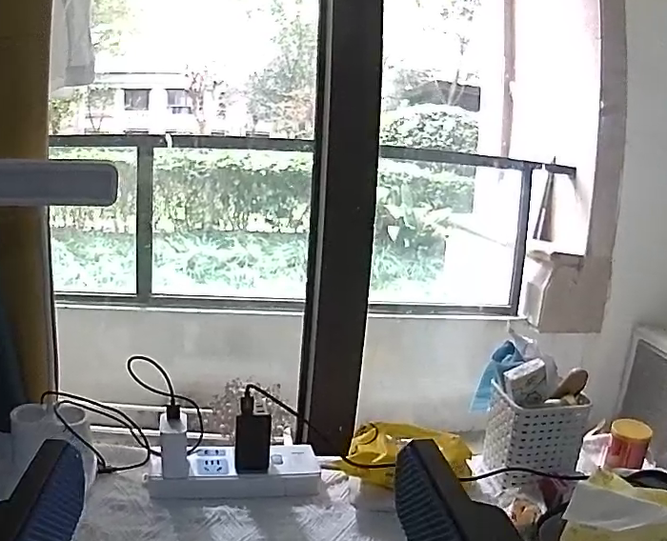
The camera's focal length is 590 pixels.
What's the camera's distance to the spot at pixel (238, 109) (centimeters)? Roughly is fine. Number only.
175

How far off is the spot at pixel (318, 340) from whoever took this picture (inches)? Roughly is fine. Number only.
29

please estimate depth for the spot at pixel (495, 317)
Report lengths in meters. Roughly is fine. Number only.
2.36

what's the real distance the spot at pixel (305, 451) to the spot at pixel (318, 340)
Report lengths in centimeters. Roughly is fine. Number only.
15

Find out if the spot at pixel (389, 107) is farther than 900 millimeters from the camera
yep

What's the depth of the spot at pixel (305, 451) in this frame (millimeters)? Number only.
655

